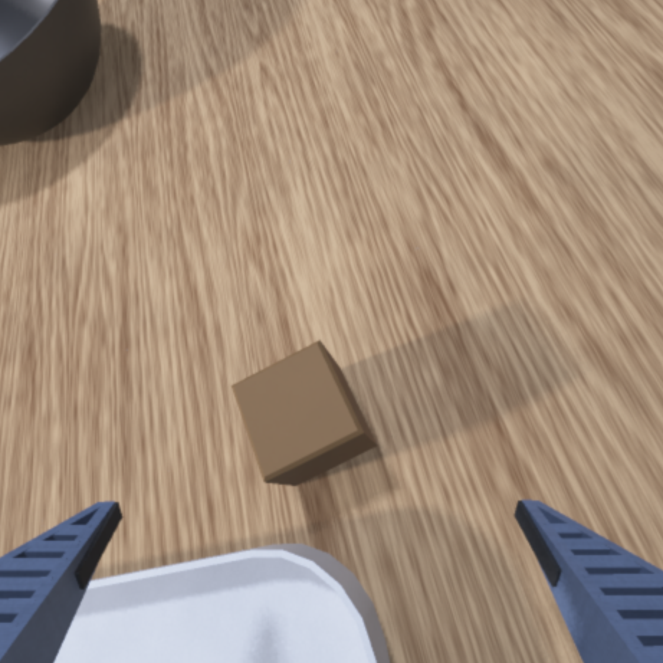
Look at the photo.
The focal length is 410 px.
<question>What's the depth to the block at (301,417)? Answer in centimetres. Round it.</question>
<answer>approximately 14 centimetres</answer>
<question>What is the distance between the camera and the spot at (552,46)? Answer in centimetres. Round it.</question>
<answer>approximately 23 centimetres</answer>
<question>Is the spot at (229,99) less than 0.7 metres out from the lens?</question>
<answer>yes</answer>
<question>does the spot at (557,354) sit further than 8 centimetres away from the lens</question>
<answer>yes</answer>
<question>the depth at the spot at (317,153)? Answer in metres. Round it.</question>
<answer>approximately 0.24 metres</answer>
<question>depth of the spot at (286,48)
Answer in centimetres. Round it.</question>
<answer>approximately 28 centimetres</answer>
